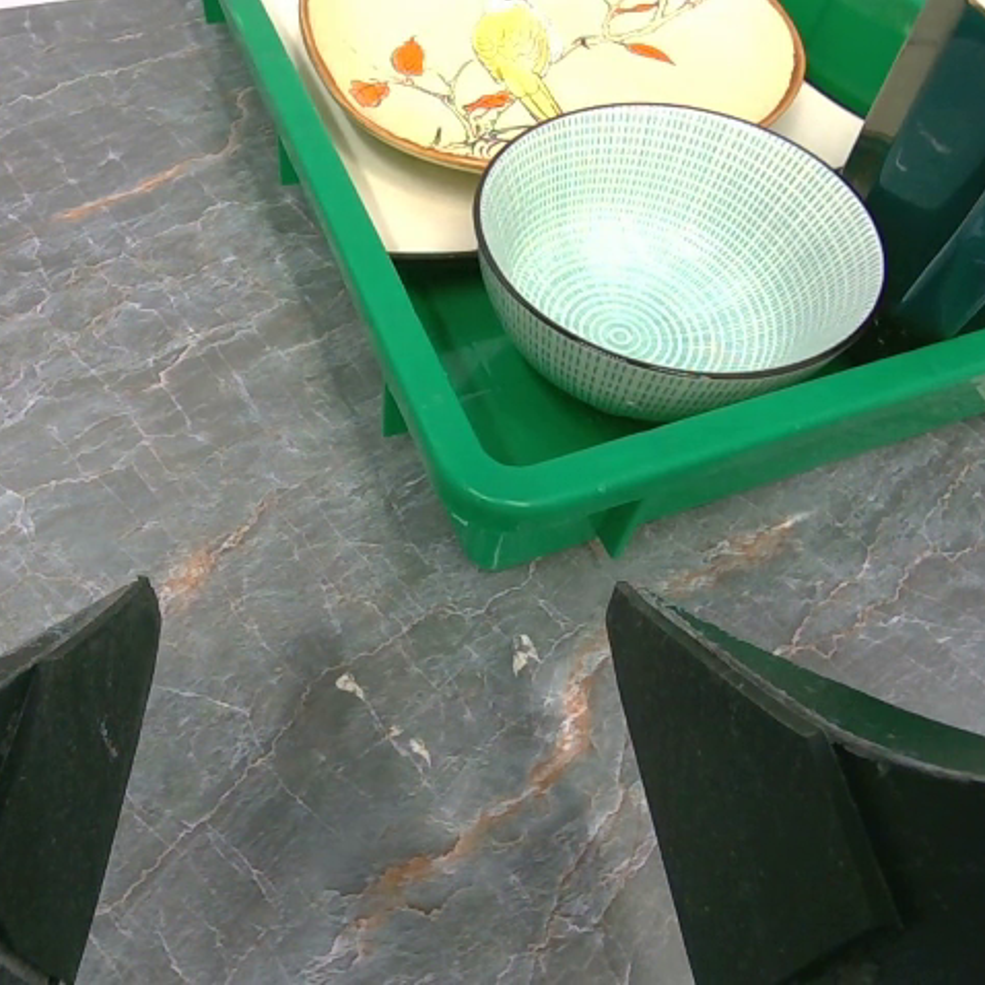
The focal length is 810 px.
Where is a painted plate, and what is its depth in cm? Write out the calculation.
Position in the image: (446, 77)
Edge pixels: (324, 83), (800, 83)
Size in the image = 800 - 324 = 476 px
Actual size ≈ 17.9 cm
Depth = focal length · actual size / size in the image = 810 · 17.9 / 476 = 30.5 cm
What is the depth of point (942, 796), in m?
0.062
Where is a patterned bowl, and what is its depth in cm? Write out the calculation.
Position in the image: (678, 262)
Edge pixels: (495, 307), (855, 193)
Size in the image = √((855 - 495)² + (307 - 193)²) = 378 px
Actual size ≈ 11.0 cm
Depth = focal length · actual size / size in the image = 810 · 11.0 / 378 = 23.6 cm
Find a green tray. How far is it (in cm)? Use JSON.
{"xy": [536, 474], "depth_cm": 17.5}
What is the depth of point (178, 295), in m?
0.289
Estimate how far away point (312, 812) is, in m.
0.196
